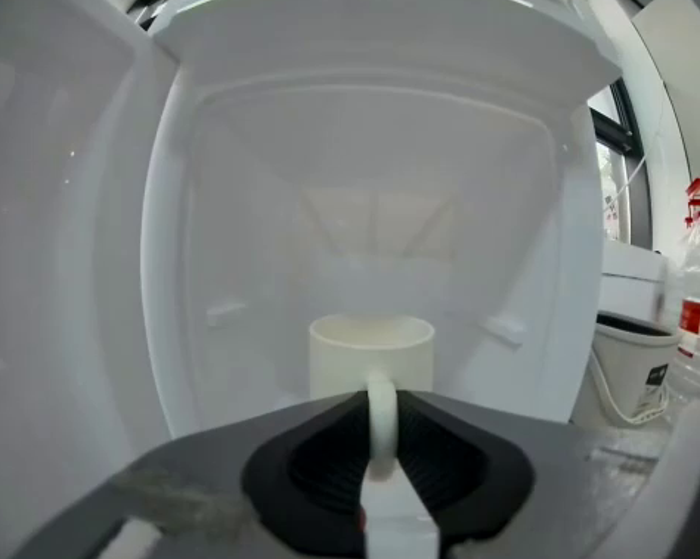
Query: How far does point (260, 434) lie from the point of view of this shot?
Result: 6.5cm
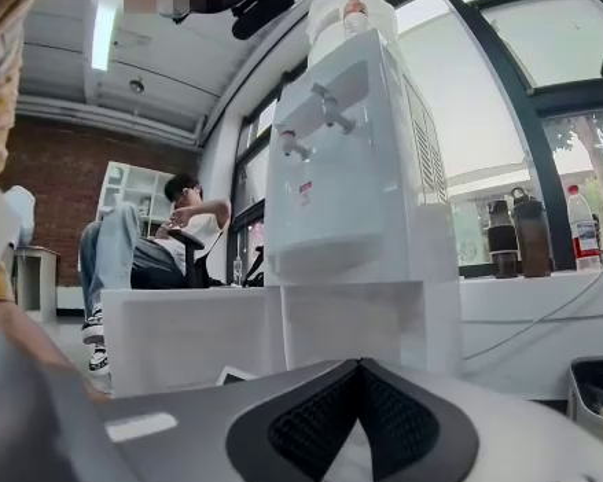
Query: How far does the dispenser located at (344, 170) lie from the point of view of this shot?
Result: 29.8cm
